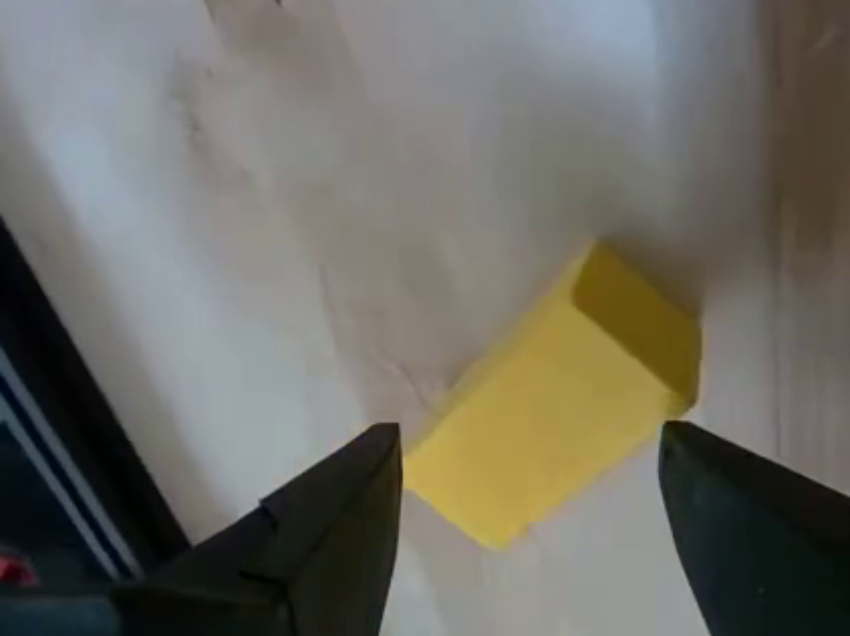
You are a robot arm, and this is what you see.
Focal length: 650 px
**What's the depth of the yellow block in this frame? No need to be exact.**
about 0.11 meters

